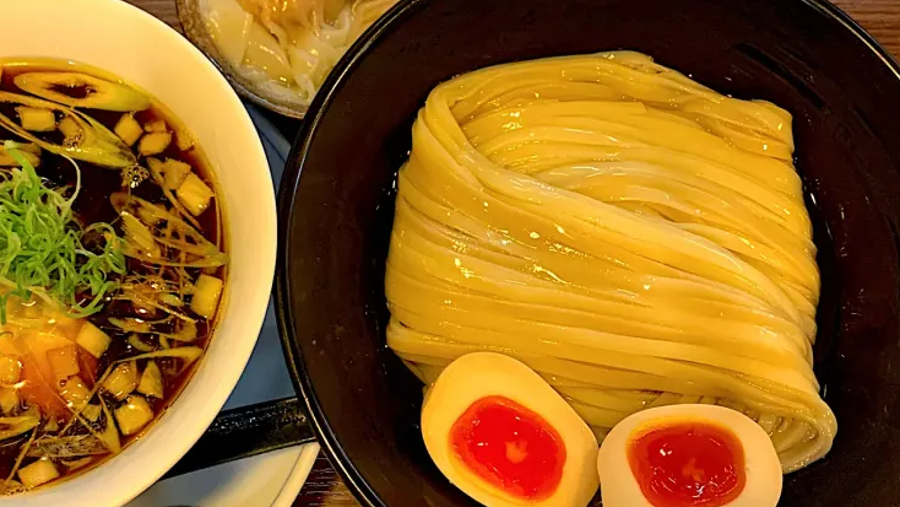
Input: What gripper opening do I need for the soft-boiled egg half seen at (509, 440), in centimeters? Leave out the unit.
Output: 4.1
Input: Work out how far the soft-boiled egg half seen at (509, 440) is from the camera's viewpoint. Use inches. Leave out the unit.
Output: 17.5
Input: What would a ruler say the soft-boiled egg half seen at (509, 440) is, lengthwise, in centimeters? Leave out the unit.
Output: 6.0
